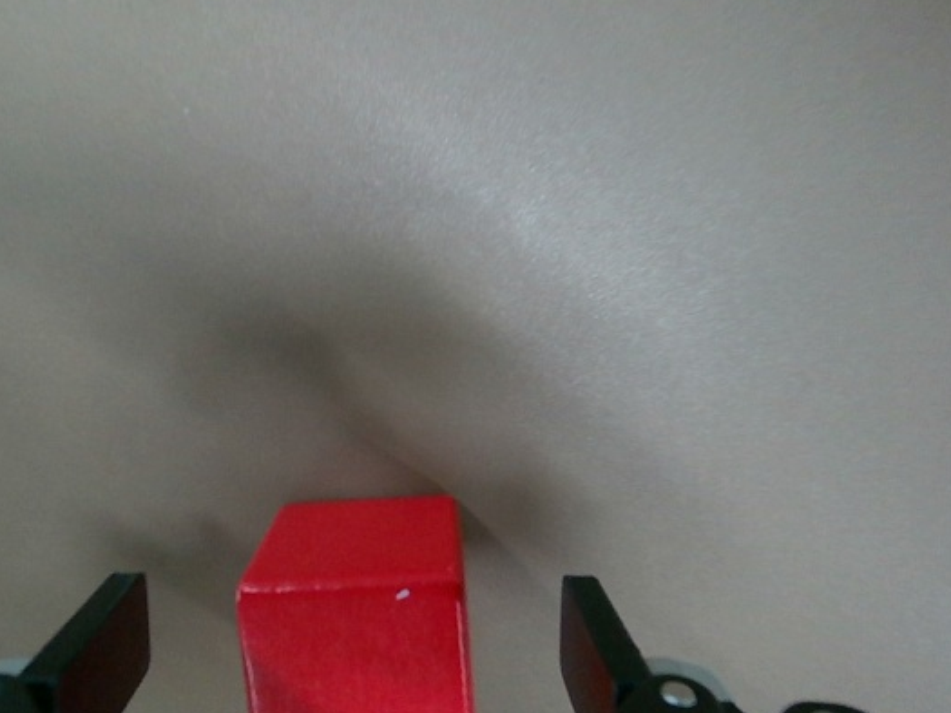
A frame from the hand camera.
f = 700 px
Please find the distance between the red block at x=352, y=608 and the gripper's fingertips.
1.5 centimeters

